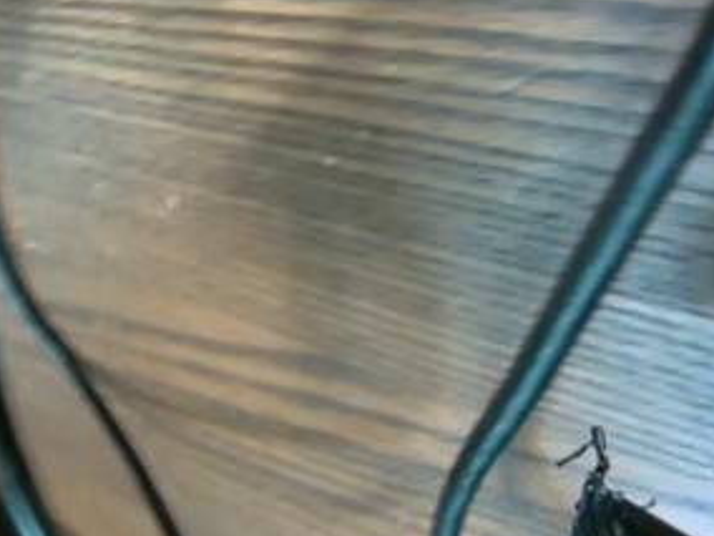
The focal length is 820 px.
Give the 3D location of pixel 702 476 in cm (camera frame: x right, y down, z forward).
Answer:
(4.9, 3.0, 12.8)

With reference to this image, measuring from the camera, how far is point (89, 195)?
171 millimetres

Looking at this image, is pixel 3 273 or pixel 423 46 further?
pixel 3 273

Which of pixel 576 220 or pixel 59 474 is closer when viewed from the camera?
pixel 576 220

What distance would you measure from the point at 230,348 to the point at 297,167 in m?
0.061

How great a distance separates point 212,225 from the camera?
154 mm

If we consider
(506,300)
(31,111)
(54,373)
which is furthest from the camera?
(54,373)

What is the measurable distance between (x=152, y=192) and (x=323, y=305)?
0.135 ft

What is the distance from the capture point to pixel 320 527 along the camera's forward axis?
208 mm

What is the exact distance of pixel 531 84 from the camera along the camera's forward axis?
10.1 centimetres

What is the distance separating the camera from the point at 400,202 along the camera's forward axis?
0.125 meters

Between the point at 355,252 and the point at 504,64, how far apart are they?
45mm

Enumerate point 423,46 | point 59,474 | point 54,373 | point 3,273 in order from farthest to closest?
point 59,474, point 54,373, point 3,273, point 423,46

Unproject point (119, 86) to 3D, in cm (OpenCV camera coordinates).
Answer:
(-4.3, -3.3, 14.3)

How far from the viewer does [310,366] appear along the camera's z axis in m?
0.166

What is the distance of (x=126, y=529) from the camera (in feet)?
0.999

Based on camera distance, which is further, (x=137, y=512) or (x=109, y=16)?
(x=137, y=512)

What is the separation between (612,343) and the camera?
0.121 m

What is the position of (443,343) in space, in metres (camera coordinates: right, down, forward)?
(0.014, 0.012, 0.140)

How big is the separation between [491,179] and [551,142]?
0.036ft

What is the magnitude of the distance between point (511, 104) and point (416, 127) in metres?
0.015

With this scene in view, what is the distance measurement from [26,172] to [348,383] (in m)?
0.089

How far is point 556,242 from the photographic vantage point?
115 millimetres
